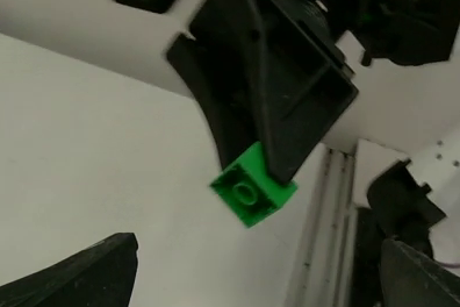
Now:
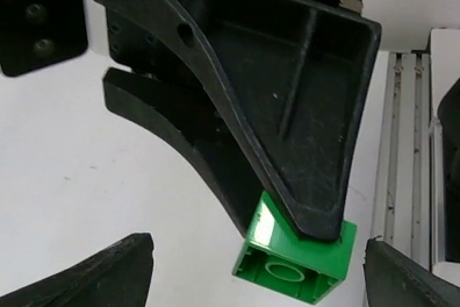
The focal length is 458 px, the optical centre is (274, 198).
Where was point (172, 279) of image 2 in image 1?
hidden
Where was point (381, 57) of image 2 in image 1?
[316, 148]
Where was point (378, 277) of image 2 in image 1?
on the gripper
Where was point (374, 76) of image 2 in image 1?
[309, 160]
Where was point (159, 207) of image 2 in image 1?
[101, 212]
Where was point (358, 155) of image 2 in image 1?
[287, 216]
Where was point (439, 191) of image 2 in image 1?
[349, 259]
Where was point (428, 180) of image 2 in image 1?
[340, 249]
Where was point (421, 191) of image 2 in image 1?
[333, 256]
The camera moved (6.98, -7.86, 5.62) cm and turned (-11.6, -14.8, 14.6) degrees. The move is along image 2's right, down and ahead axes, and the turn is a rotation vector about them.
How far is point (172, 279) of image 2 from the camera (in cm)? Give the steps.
In image 1: hidden, so can't triangulate
Estimated depth: about 49.3 cm
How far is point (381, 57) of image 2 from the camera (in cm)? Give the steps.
In image 1: (316, 148)
Lens distortion: small
With the camera's turn undone = (316, 148) rotated by (11.6, 14.8, -14.6) degrees = (417, 19)
Shift in y = 19 - 57 = -38 px
Pixels from centre = 19 - 198 = -179 px
Depth = (focal length * move down - pixels from centre * move ahead) / shift = (458 * (-7.86) - (-179) * 5.62) / (-38) = (-3599.88 - (-1005.98)) / (-38) = -2593.9 / (-38) = 68.3 cm
